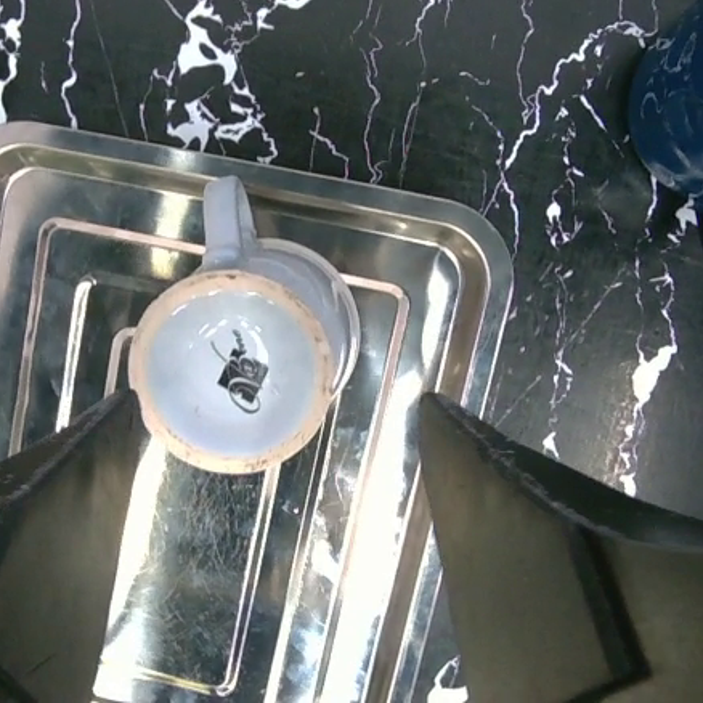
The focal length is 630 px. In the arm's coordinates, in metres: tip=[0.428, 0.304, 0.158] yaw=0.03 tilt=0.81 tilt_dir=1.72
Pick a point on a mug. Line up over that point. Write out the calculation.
Mug: pixel (244, 349)
Spot straight below the gripper: (300, 376)
Offset right in the image ≈ -0.018 m
Offset up in the image ≈ 0.009 m
Image right, in the arm's axes = (cos(yaw), sin(yaw)) = (cos(0.03), sin(0.03)) = (1.000, 0.030)
Image up, in the arm's axes = (-sin(yaw), cos(yaw)) = (-0.030, 1.000)
Move = offset right * image right + offset up * image up = -0.018 * (1.000, 0.030) + 0.009 * (-0.030, 1.000) = (-0.018, 0.008) m
Target = tip + move = (0.428, 0.304) + (-0.018, 0.008) = (0.410, 0.312) m
Length of the move = sqrt((-0.018)^2 + 0.008^2) = 0.01970 m
Lined up before the move (within 0.02 m)? 0.01970 < 0.02, so yes
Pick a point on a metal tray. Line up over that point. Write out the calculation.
Metal tray: pixel (281, 583)
Spot straight below the gripper: (300, 376)
Offset right in the image ≈ -0.021 m
Offset up in the image ≈ -0.117 m
Image right, in the arm's axes = (cos(yaw), sin(yaw)) = (cos(0.03), sin(0.03)) = (1.000, 0.030)
Image up, in the arm's axes = (-sin(yaw), cos(yaw)) = (-0.030, 1.000)
Move = offset right * image right + offset up * image up = -0.021 * (1.000, 0.030) + (-0.117) * (-0.030, 1.000) = (-0.017, -0.118) m
Target = tip + move = (0.428, 0.304) + (-0.017, -0.118) = (0.411, 0.186) m
Length of the move = sqrt((-0.017)^2 + (-0.118)^2) = 0.119 m
Lined up before the move (within 0.02 m)? 0.119 >= 0.02, so no
